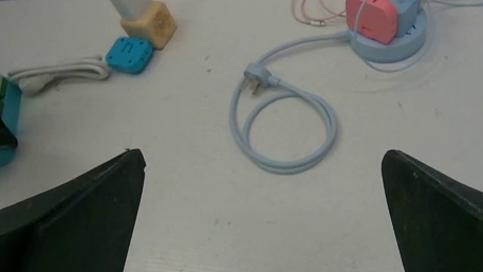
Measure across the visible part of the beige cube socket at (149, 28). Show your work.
Physical size ≈ 6.3 cm
Endpoints: (137, 36), (172, 16)
Apparent size = √((172 - 137)² + (36 - 16)²) = 40 px
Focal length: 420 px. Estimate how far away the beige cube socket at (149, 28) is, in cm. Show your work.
Distance = focal length · physical size / apparent size = 420 · 6.3 / 40 = 66.2 cm
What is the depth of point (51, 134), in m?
0.61
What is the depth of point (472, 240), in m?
0.09
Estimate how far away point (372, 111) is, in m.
0.50
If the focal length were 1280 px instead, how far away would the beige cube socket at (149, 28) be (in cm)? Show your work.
Distance = focal length · physical size / apparent size = 1280 · 6.3 / 40 = 201.6 cm
